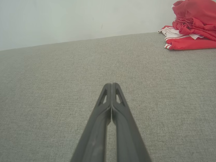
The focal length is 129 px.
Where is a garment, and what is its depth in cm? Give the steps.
Location: (212, 26)
Endpoints: (214, 1), (214, 48)
Size in pixels = 48 − 1 = 47 px
Actual size ≈ 10.8 cm
Distance = focal length × actual size ÷ size in pixels = 129 × 10.8 ÷ 47 = 29.6 cm
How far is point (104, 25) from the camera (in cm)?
58.9
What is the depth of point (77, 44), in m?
0.395
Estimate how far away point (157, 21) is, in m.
0.565
